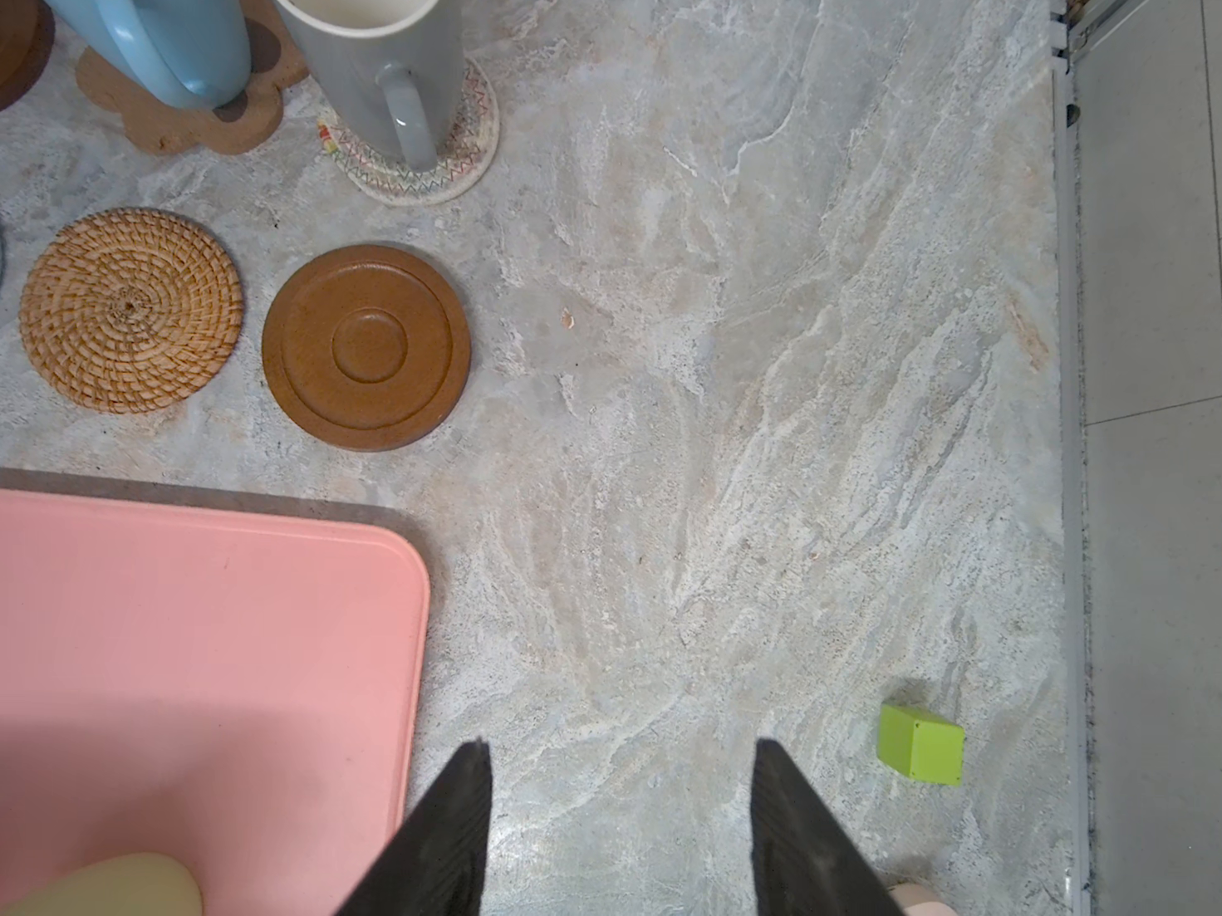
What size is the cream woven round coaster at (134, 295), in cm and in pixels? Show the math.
True size: about 10.6 cm
Opposite edges: (131, 209), (131, 411)
Size in the image = 411 - 209 = 202 px
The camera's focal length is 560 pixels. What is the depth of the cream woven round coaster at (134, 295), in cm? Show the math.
Depth = focal length * true size / size in the image = 560 * 10.6 / 202 = 29.4 cm
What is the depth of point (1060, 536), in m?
0.365
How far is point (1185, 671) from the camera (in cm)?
34.8
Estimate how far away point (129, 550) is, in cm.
28.8
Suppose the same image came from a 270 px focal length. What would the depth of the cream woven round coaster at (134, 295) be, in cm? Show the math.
Depth = focal length * true size / size in the image = 270 * 10.6 / 202 = 14.2 cm
